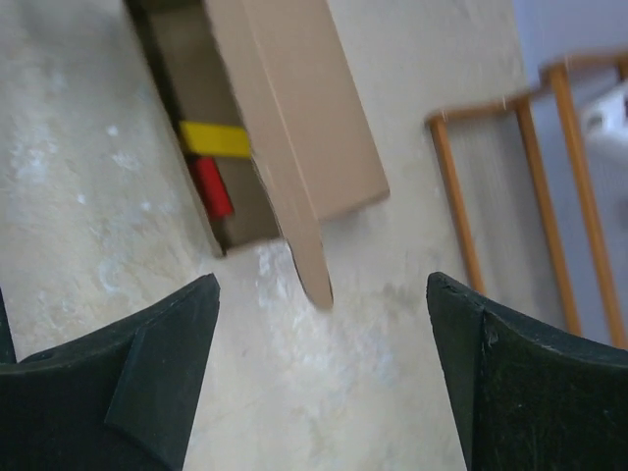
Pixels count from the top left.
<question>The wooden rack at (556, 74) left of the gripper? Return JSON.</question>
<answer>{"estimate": false}</answer>
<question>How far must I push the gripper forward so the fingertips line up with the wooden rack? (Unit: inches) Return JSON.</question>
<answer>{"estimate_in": 11.2}</answer>
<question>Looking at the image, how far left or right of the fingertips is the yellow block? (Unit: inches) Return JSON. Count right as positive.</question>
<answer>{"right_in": -4.4}</answer>
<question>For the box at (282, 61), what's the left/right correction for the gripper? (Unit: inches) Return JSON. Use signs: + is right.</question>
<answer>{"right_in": -1.4}</answer>
